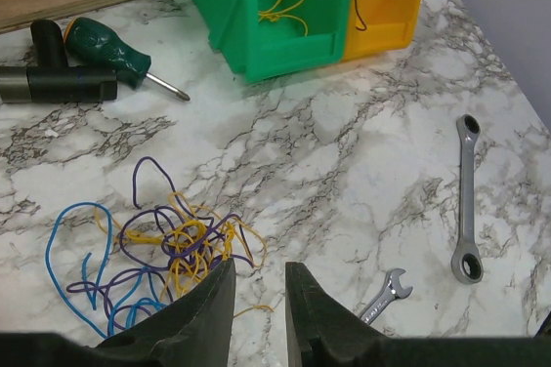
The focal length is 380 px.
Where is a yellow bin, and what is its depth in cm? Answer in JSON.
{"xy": [384, 10], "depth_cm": 43.7}
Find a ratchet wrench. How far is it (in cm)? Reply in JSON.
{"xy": [466, 264], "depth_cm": 41.6}
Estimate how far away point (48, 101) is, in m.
0.27
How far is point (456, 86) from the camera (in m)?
0.53
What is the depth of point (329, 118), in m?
0.40
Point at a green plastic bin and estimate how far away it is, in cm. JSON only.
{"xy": [262, 49], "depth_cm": 32.7}
